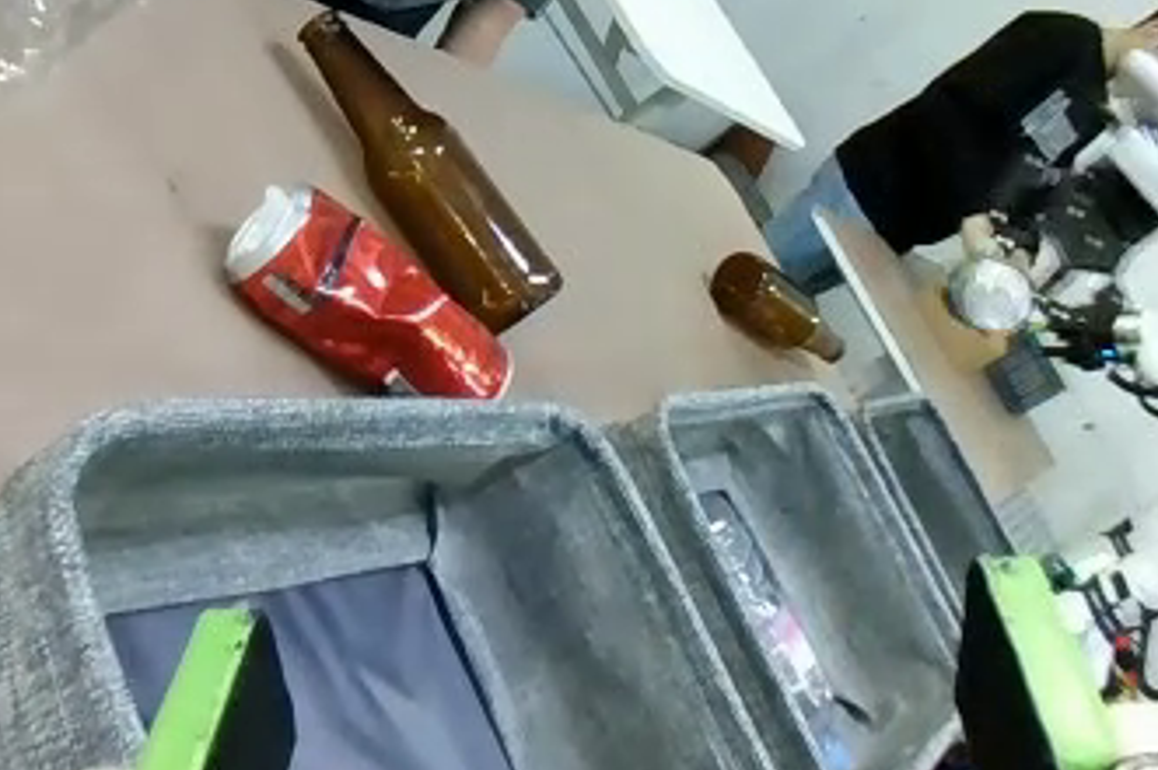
Compared with 110 millimetres, is the brown bottle at (456, 218) wider?
Answer: no
Would the red can at (316, 267) need to be nudged right or left to be horizontally centred in the image?
Answer: right
Where the red can at (316, 267) currently is, that's where the brown bottle at (456, 218) should go; what's the move in the camera's left/right, up/down and forward/back directions? A rough figure will do.
Answer: left: 54 millimetres, then down: 26 millimetres, then back: 124 millimetres
